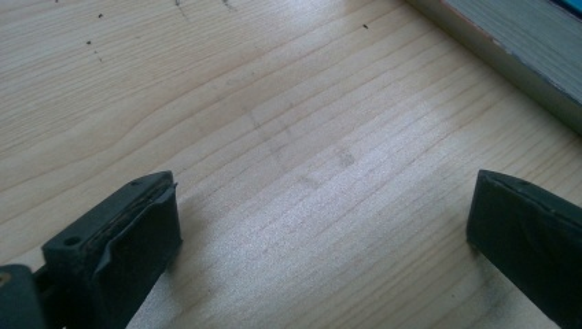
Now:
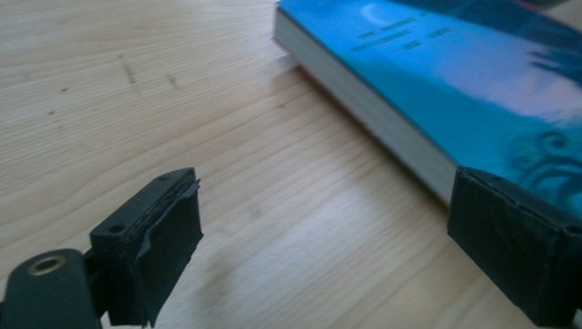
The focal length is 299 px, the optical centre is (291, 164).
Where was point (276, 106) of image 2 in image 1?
[359, 25]
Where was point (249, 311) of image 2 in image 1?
[351, 281]
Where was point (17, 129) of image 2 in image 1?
[53, 63]
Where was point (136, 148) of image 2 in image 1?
[190, 81]
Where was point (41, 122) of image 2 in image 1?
[79, 54]
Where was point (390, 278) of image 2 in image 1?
hidden
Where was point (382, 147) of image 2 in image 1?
[504, 74]
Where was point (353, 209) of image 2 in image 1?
[473, 153]
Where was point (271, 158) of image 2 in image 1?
[358, 90]
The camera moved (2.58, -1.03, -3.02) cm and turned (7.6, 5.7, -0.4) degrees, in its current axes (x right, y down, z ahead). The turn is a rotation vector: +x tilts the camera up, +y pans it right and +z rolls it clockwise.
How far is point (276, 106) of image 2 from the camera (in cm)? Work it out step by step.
Same point in image 1: (359, 25)
Lens distortion: small
Without the rotation = (359, 25) rotated by (-7.6, -5.7, 0.4) degrees = (326, 73)
Shift in x = 326 − 276 = 50 px
Pixels from centre = 326 − 291 = 35 px
Depth = (focal length × move right − pixels from centre × move ahead) / shift = (299 × 2.58 − 35 × (-3.02)) / 50 = (771.42 − (-105.7)) / 50 = 877.12 / 50 = 17.5 cm
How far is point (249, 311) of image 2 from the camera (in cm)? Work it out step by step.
Same point in image 1: (351, 281)
Lens distortion: small
Without the rotation = (351, 281) rotated by (-7.6, -5.7, 0.4) degrees = (322, 328)
Shift in x = 322 − 249 = 73 px
Pixels from centre = 322 − 291 = 31 px
Depth = (focal length × move right − pixels from centre × move ahead) / shift = (299 × 2.58 − 31 × (-3.02)) / 73 = (771.42 − (-93.62)) / 73 = 865.04 / 73 = 11.8 cm
